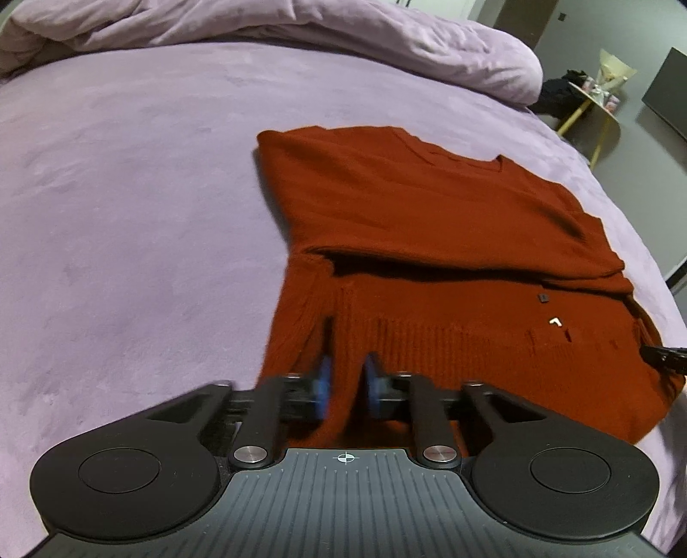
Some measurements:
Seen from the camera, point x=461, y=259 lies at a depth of 21.4 centimetres.
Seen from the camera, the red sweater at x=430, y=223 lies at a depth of 23.5 centimetres.
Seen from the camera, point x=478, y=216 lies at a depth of 26.4 centimetres.
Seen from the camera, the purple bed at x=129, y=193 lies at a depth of 20.4 centimetres.
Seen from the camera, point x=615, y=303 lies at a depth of 27.4 centimetres.
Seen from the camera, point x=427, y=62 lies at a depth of 61.3 centimetres.
